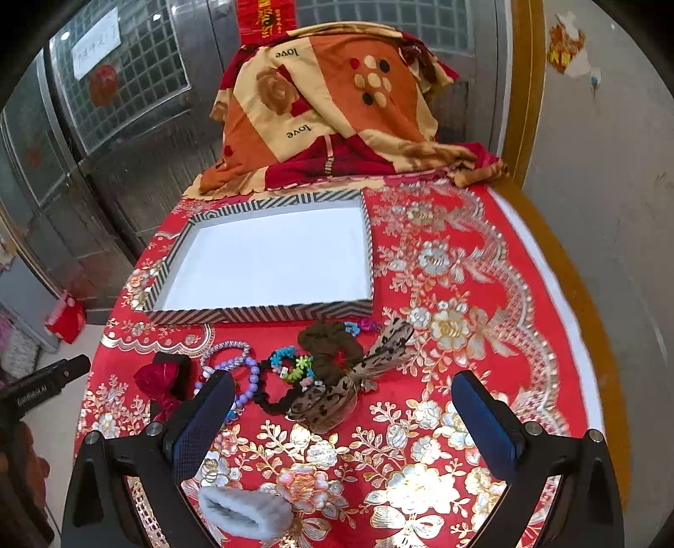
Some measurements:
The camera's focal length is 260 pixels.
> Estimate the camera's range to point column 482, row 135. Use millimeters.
616 millimeters
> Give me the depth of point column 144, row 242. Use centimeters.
102.1 centimeters
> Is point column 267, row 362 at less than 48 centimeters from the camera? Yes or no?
yes
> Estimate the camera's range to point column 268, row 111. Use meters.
0.482 meters
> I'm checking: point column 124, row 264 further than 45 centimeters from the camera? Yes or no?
yes
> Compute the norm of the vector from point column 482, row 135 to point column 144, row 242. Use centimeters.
151.8 centimeters
